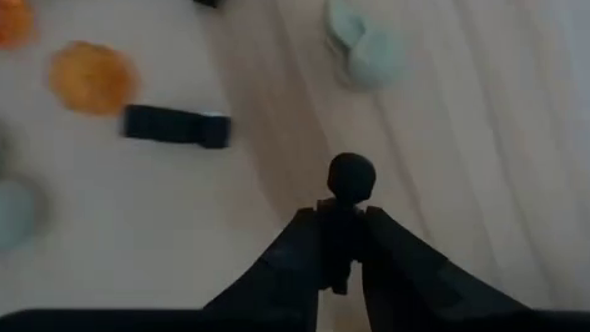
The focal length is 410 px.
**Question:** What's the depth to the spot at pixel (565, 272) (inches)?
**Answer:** about 6.2 inches

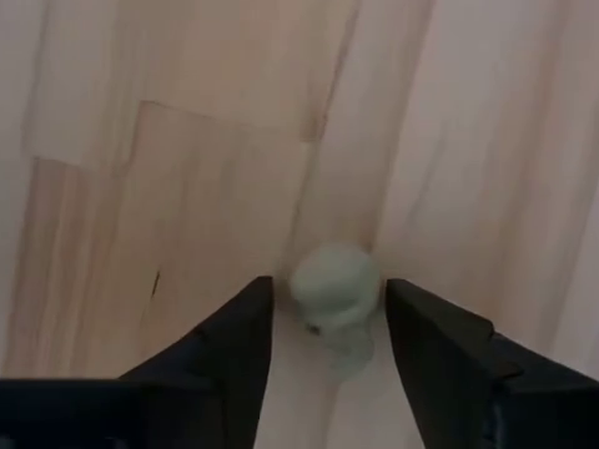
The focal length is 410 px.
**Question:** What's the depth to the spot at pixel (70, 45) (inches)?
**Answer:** about 3.7 inches

